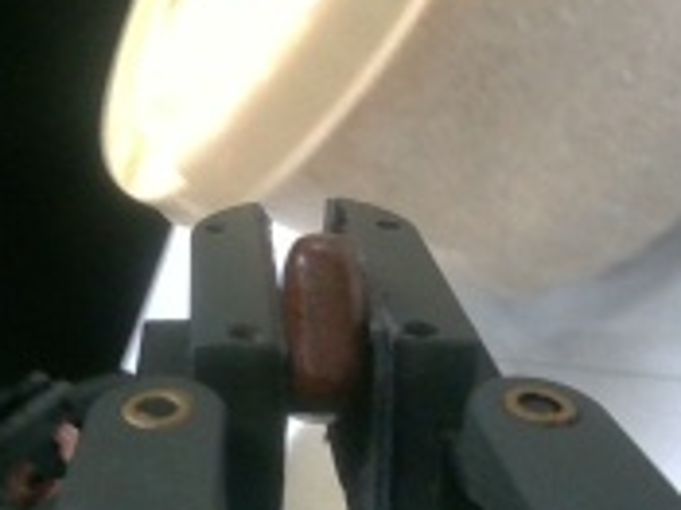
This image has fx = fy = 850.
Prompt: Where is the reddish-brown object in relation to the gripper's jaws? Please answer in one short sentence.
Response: The reddish-brown object is between the two jaws of the gripper.

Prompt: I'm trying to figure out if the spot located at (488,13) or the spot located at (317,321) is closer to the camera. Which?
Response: the spot located at (317,321)

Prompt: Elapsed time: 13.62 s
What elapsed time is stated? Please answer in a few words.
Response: 13.62 s

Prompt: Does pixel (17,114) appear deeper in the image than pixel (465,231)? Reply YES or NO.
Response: YES

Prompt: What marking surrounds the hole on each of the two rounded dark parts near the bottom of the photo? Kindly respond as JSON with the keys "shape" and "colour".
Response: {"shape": "ring", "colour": "brass"}

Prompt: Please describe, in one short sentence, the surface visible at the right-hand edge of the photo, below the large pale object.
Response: It is a smooth, whitish surface with a faint line running across it.

